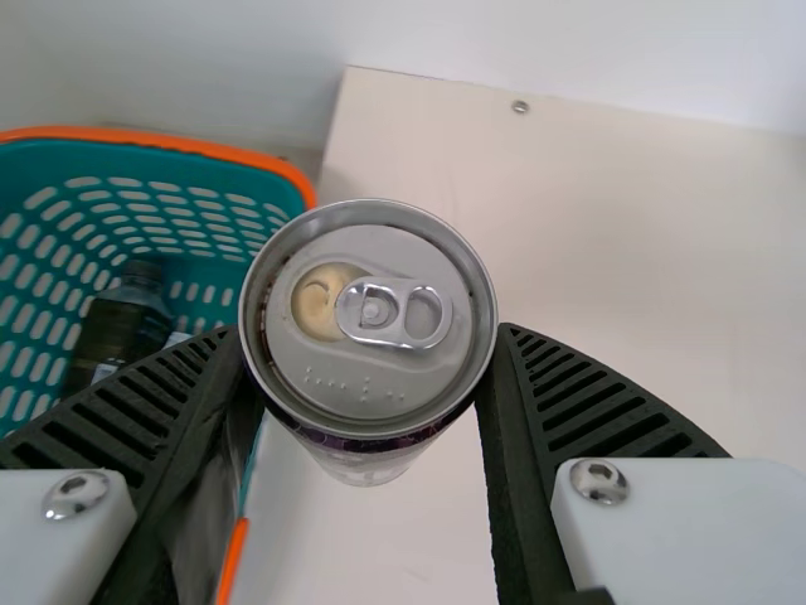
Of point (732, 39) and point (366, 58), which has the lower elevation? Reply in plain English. Point (366, 58) is lower.
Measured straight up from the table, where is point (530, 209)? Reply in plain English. It's 0.0 centimeters up.
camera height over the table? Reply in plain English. It's 37.2 centimeters up.
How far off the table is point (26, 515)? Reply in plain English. It's 30.0 centimeters up.
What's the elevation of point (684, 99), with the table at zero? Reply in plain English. Its height is 2.5 centimeters.
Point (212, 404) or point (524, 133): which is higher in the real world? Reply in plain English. Point (212, 404) is higher.
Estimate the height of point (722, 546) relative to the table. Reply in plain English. Its height is 30.8 centimeters.
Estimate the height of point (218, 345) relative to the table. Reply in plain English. It's 26.1 centimeters up.
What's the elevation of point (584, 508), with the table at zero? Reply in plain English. Its height is 30.2 centimeters.
